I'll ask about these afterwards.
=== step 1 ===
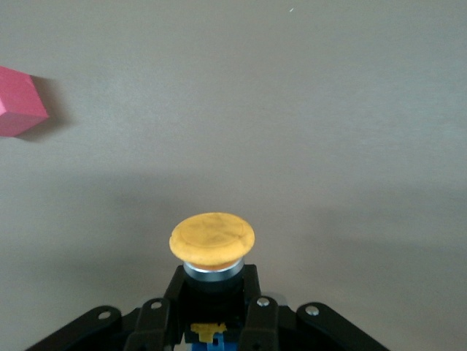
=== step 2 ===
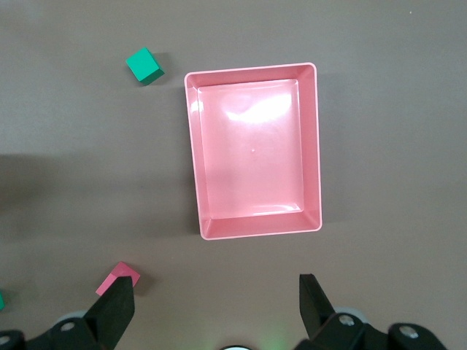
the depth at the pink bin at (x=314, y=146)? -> 545 mm
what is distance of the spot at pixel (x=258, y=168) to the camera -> 636 mm
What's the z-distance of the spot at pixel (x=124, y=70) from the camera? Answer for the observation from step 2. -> 601 mm
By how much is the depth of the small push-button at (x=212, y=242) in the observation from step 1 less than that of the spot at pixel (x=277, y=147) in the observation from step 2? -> 506 mm
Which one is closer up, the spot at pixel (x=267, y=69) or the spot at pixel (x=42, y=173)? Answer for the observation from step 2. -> the spot at pixel (x=267, y=69)
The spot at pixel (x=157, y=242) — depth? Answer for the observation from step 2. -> 666 mm
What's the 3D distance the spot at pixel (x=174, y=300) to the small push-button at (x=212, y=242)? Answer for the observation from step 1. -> 31 mm
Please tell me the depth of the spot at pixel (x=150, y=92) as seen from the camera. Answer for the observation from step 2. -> 609 mm
